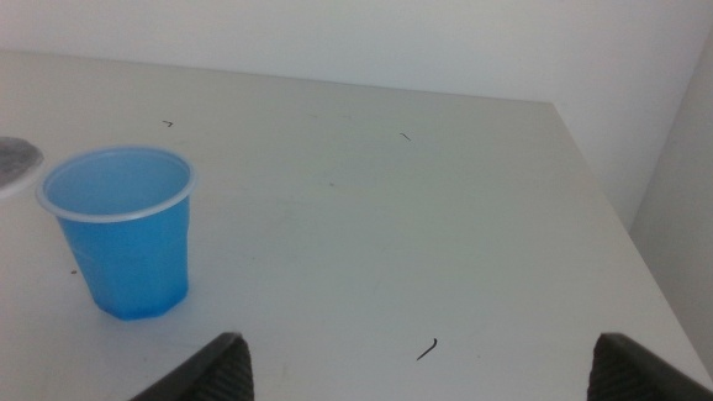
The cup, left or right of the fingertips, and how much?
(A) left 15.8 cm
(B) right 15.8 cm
A
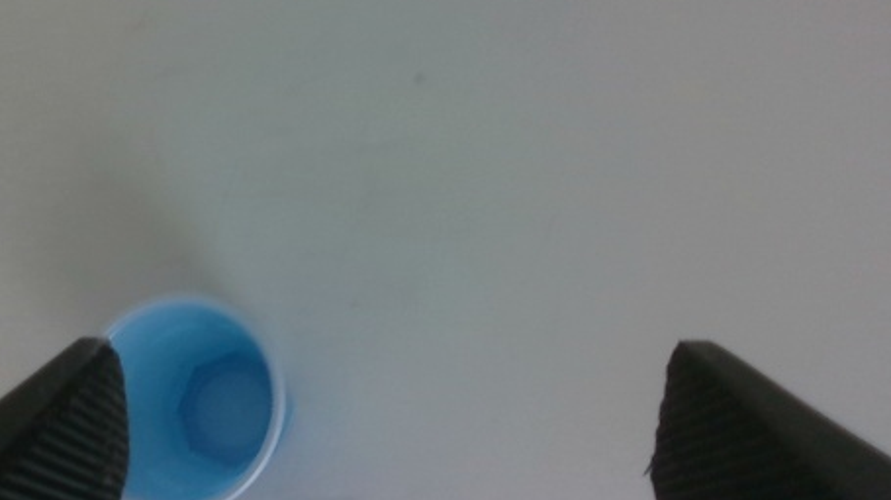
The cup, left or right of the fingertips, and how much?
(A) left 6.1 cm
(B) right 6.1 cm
A
